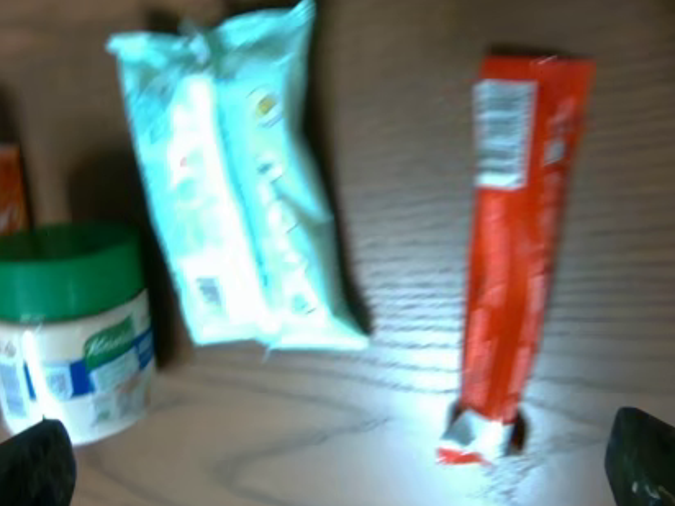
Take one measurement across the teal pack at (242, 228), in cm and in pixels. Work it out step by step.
Physical size ~ 12.2 cm
Edge pixels: (212, 30), (260, 341)
Size in pixels = sqrt((260 - 212)**2 + (341 - 30)**2) = 315 px
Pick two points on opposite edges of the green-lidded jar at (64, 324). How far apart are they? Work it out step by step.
Physical size ~ 9.5 cm
Edge pixels: (49, 226), (83, 443)
Size in pixels = sqrt((83 - 49)**2 + (443 - 226)**2) = 220 px
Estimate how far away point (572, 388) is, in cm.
19.5
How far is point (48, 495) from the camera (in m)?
0.088
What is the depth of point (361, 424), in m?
0.236
